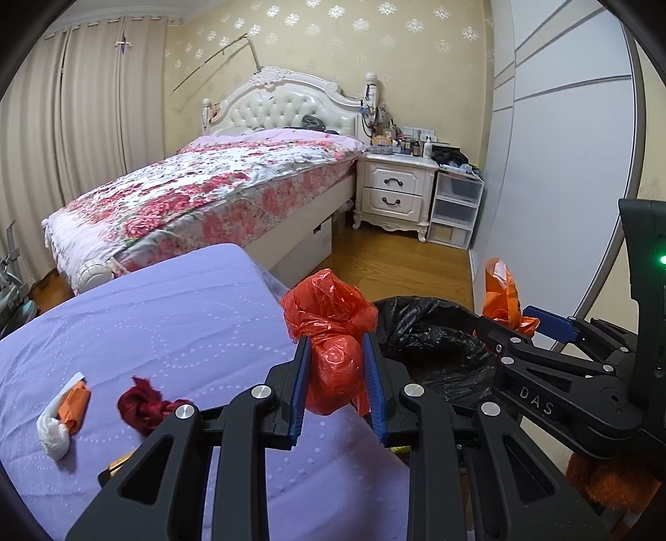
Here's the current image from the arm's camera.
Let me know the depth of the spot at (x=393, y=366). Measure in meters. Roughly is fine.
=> About 0.09 m.
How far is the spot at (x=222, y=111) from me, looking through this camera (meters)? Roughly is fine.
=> Depth: 2.03 m.
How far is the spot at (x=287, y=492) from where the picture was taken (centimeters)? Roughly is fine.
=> Its depth is about 12 cm.
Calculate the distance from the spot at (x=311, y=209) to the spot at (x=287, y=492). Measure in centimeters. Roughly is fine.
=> Best guess: 120 cm.
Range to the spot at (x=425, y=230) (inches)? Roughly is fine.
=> Roughly 66 in from the viewpoint.
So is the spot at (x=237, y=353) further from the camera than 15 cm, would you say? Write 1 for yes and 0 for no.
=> 1
